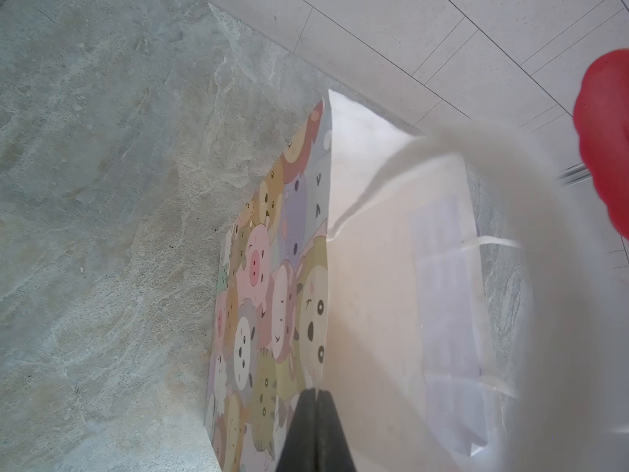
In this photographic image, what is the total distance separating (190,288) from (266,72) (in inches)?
14.70

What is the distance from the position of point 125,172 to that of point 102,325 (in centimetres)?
17.1

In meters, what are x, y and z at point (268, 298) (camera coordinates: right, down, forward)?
(-0.026, 0.034, 0.150)

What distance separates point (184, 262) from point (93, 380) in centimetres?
14.0

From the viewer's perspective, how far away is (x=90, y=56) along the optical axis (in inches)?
13.75

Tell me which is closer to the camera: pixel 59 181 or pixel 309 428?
pixel 309 428

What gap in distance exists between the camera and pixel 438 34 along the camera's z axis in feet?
1.710

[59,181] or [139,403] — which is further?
[59,181]

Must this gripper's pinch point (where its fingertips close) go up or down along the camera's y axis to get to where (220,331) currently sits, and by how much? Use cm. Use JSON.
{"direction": "down", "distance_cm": 3.7}

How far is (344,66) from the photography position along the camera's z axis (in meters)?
0.596

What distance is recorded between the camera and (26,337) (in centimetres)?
24.8

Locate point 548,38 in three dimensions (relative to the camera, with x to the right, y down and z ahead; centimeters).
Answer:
(43.5, -34.0, 50.4)

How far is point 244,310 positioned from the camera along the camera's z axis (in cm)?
19.2

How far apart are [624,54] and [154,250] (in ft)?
1.327

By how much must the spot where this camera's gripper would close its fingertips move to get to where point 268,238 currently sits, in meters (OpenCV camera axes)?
(-0.028, -0.053, 0.071)

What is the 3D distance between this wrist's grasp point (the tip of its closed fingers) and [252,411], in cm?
7.5

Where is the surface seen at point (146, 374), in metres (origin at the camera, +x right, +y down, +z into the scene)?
(-0.184, 0.141, 0.282)

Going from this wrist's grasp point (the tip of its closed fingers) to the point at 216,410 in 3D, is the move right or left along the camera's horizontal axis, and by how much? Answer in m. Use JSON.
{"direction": "left", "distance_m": 0.089}

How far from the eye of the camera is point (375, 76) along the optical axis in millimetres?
608

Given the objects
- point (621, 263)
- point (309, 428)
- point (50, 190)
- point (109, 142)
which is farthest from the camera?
point (621, 263)

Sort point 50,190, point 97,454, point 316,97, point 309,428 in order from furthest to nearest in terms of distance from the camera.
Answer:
point 316,97
point 50,190
point 97,454
point 309,428

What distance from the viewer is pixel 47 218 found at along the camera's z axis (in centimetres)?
28.2

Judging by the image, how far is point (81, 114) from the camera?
325 mm

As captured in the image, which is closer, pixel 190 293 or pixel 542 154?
pixel 190 293

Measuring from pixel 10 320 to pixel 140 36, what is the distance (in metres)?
0.371

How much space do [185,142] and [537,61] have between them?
677 mm

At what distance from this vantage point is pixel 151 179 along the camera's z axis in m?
0.341
